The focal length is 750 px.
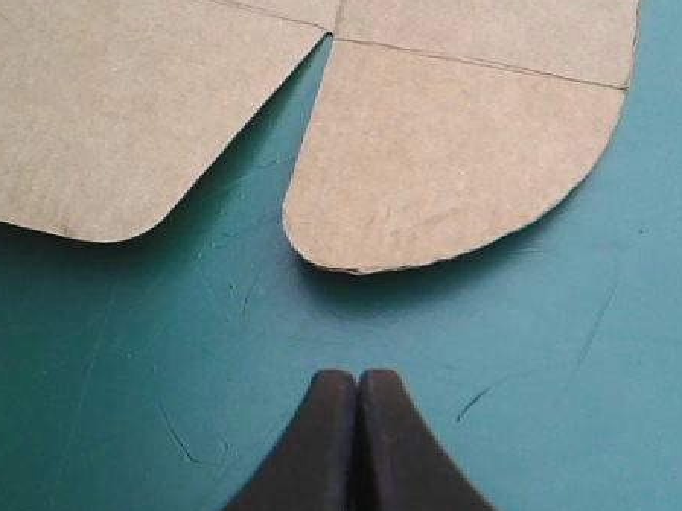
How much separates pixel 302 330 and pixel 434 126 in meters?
0.070

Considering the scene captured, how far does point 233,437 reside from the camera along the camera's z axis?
0.204 metres

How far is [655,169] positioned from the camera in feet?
0.680

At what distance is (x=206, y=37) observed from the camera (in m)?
0.229

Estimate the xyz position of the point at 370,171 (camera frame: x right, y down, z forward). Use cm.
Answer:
(0.9, -2.4, 21.6)

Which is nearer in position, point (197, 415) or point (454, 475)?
point (454, 475)

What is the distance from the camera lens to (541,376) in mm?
199

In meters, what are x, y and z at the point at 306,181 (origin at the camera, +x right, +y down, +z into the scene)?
(-0.010, -0.022, 0.219)

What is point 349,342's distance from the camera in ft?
0.693

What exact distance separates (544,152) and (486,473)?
0.294 ft

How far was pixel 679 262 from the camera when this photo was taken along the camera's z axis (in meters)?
0.204

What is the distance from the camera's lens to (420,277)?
20.9 cm

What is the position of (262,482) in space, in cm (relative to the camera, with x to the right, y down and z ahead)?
(-0.9, 2.5, 8.6)

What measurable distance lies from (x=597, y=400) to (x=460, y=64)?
10.3 centimetres

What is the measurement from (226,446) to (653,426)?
11.0 centimetres

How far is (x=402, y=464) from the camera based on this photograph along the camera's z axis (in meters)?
0.090

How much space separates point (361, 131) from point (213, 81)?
0.048 meters

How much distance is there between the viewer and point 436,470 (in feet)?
0.292

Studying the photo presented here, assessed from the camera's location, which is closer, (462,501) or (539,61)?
(462,501)
